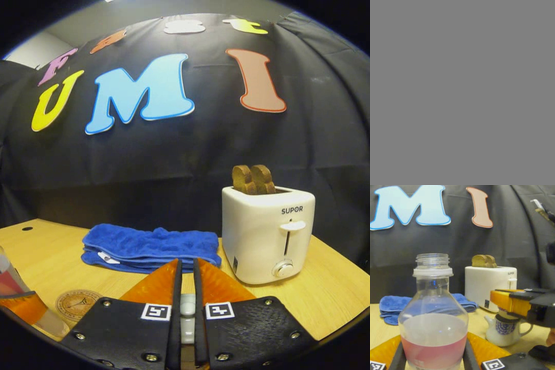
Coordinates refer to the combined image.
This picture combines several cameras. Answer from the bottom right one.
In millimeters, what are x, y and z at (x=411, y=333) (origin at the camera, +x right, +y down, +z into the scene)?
(-37, 50, 77)

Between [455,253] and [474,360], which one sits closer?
[474,360]

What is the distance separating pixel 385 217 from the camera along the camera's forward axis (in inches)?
15.80

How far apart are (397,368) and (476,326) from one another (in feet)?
1.066

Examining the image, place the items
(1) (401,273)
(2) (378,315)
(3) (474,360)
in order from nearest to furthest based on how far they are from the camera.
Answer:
(3) (474,360), (2) (378,315), (1) (401,273)

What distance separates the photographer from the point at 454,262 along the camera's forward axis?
546 mm

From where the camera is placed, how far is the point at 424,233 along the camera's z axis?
477 mm

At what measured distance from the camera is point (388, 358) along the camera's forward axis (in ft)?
0.203

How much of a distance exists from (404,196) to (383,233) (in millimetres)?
243

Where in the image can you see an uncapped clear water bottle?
(433, 323)

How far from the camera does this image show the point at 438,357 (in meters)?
0.078

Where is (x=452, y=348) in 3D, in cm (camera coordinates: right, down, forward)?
(-0.5, 6.6, 8.3)

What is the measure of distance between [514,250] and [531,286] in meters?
0.280

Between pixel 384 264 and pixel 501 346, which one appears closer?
pixel 501 346

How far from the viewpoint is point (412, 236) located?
0.461m

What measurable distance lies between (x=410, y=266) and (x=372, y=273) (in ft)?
0.582

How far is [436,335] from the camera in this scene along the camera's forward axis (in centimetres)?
7.9

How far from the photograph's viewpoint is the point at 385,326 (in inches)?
11.45
